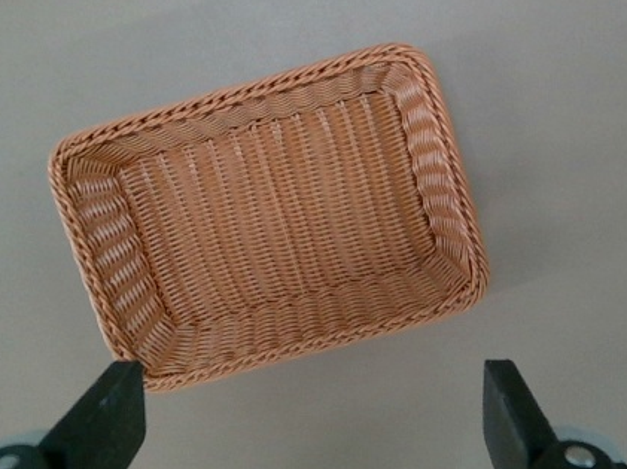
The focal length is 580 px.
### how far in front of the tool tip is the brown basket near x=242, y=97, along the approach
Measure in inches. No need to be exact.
13

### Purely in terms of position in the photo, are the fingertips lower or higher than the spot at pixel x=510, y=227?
lower

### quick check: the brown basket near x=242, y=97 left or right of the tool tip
left

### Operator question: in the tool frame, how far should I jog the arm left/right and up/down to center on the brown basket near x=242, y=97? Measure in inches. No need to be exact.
left by 3 and up by 3

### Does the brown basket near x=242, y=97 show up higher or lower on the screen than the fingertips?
higher

